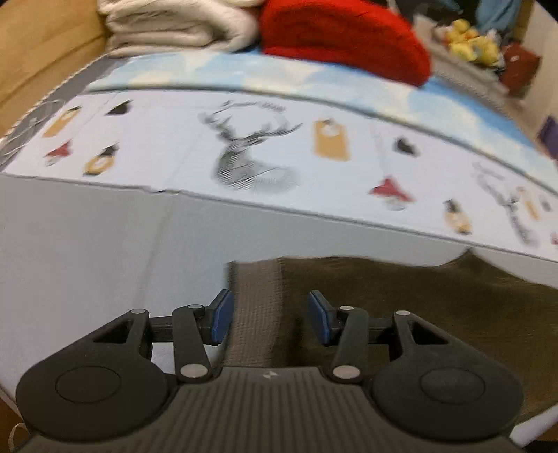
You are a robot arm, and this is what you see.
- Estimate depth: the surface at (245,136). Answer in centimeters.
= 41.4
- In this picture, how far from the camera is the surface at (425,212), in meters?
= 0.363
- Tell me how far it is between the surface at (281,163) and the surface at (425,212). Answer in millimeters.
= 243
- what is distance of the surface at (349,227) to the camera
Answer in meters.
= 0.326
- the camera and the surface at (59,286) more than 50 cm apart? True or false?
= False.
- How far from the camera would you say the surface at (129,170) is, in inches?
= 13.6
